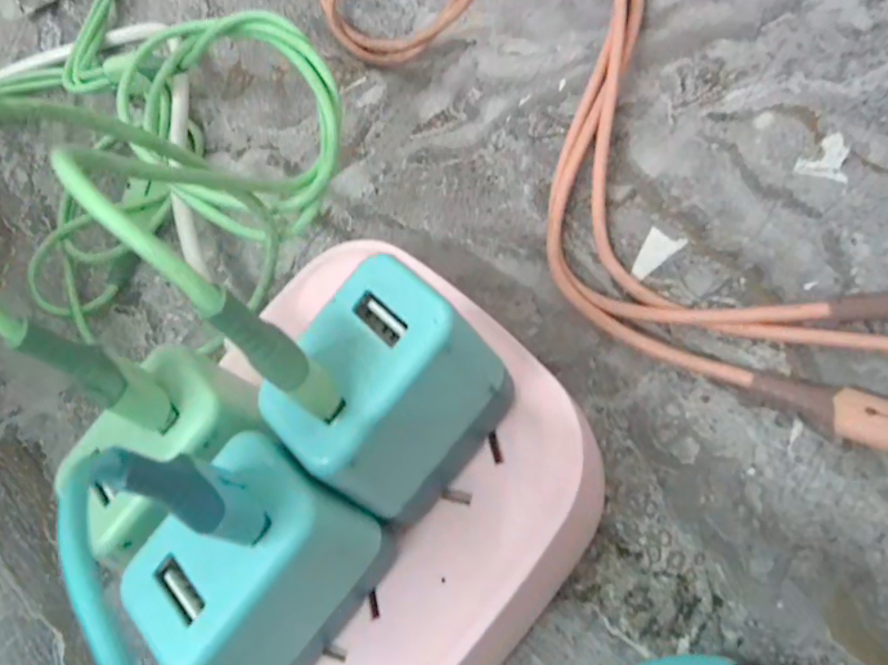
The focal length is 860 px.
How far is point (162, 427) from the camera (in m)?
0.170
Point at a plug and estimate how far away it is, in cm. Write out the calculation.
Pixel: (422, 383)
Edge pixels: (315, 476), (457, 311)
Span in the image = √((457 − 315)² + (476 − 311)²) = 218 px
Actual span ≈ 3.9 cm
Distance from the camera = focal length × actual span / span in the image = 860 × 3.9 / 218 = 15.4 cm
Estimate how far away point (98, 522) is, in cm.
17.3
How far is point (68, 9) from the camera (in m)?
0.396
